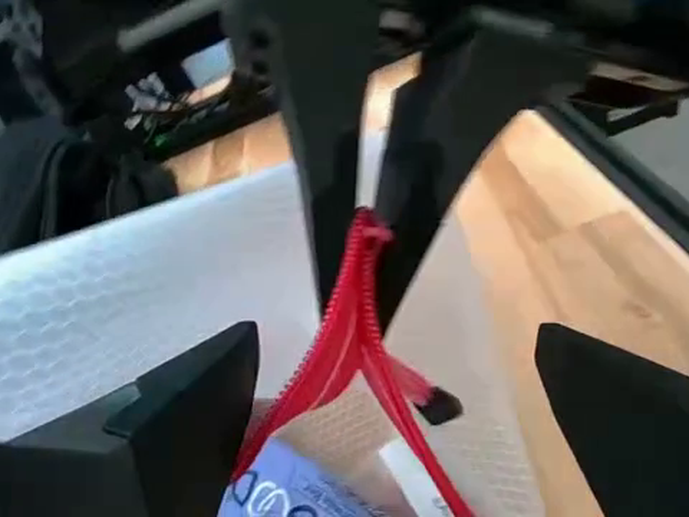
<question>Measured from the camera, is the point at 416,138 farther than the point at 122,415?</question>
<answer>Yes.</answer>
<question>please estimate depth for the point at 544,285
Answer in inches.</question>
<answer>8.6 in.</answer>
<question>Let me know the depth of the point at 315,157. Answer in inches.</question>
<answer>3.8 in.</answer>
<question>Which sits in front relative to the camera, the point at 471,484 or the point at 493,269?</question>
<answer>The point at 471,484.</answer>
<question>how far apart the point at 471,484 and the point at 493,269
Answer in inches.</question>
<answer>4.3 in.</answer>
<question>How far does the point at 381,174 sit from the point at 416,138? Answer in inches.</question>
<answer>0.9 in.</answer>
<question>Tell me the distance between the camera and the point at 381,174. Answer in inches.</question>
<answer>4.9 in.</answer>
